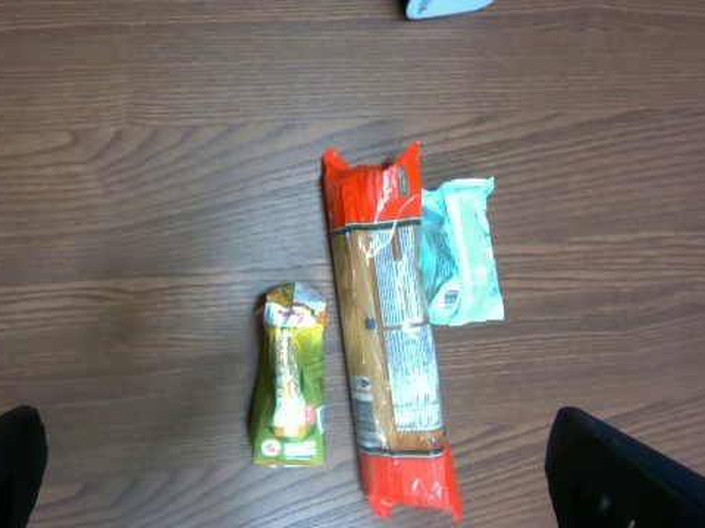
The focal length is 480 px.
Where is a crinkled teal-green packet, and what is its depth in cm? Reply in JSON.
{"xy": [457, 258], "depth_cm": 39.6}
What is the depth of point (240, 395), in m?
0.40
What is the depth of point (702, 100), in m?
0.47
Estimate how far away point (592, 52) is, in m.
0.46
